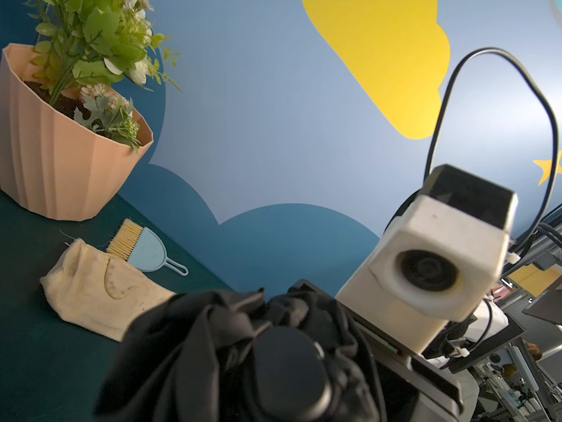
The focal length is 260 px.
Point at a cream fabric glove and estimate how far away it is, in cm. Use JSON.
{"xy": [100, 291], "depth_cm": 40.4}
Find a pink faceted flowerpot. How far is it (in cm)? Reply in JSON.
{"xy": [64, 169], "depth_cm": 37.0}
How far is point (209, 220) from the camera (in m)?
0.650
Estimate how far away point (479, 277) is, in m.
0.084
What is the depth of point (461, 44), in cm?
46.3
